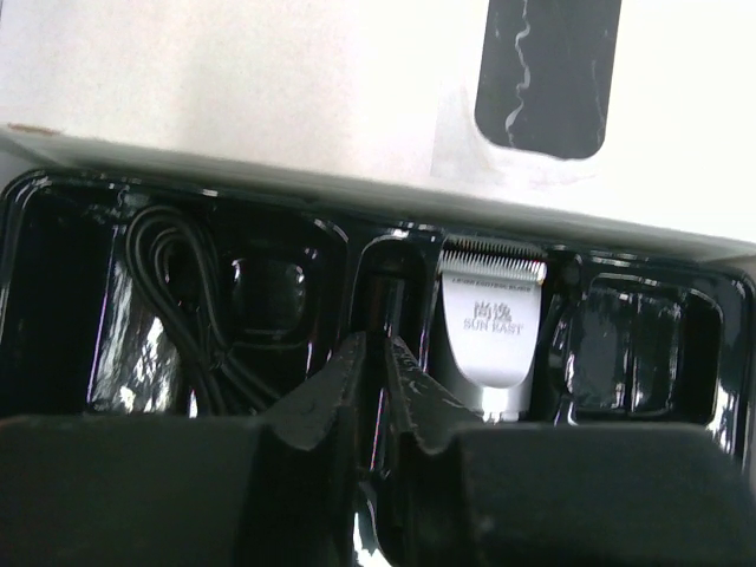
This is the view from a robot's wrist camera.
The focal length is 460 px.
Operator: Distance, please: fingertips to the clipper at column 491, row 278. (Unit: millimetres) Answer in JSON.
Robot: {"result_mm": 54}
